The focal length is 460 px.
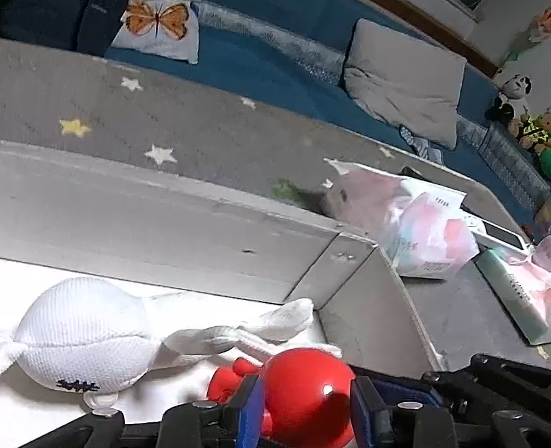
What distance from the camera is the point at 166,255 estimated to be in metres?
0.237

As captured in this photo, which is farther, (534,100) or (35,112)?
(534,100)

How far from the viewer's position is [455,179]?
68.0 cm

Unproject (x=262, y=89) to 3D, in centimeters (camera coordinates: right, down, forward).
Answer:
(-4.5, -43.6, 143.0)

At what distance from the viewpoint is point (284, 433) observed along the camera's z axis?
0.164m

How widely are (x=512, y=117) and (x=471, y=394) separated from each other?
95.86 inches

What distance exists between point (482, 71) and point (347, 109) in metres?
1.364

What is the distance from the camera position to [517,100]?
7.242ft

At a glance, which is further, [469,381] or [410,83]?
[410,83]

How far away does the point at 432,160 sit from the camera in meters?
1.768

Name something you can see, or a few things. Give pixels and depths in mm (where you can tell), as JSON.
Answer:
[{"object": "red toy", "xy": [304, 400], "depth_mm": 166}, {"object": "white box", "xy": [121, 220], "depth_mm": 216}, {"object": "white mesh plush", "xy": [84, 336]}]

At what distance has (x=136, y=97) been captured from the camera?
40.3 cm

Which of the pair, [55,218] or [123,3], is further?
[123,3]

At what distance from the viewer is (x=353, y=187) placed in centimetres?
36.5

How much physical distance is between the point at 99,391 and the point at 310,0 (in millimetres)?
1836

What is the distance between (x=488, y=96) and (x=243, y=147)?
7.471 feet

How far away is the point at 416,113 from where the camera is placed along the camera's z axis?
1.877m

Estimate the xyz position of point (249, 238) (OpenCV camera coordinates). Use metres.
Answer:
(-0.014, 0.008, 0.244)
